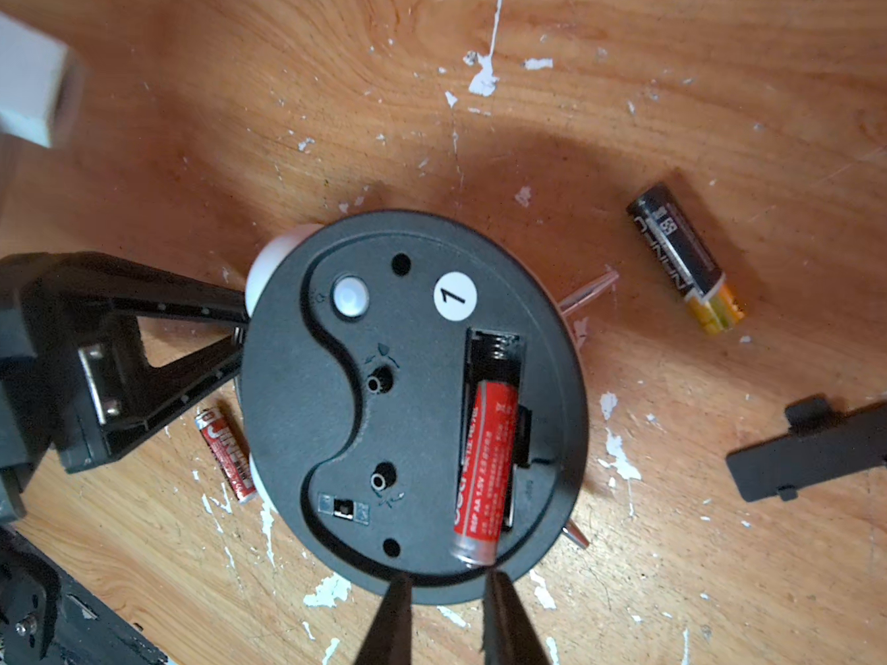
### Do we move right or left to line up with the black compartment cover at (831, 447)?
right

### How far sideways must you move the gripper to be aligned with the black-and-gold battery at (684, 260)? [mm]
right: 73 millimetres

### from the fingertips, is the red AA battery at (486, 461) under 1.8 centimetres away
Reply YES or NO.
NO

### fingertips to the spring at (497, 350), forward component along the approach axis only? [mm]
51 millimetres

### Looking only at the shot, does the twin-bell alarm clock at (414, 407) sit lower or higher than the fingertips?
higher

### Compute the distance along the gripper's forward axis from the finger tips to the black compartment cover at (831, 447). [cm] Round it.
5 centimetres

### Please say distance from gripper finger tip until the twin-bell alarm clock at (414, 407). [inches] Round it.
2 inches

